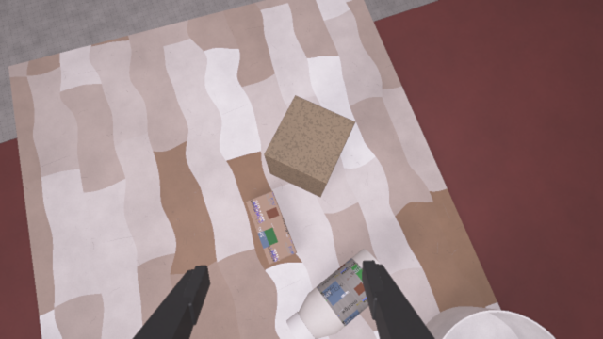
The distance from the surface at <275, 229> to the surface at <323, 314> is 93mm.
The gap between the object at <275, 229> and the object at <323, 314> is 37mm.
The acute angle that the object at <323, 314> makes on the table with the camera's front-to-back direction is 48°.
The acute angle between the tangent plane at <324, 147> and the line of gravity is 90°.
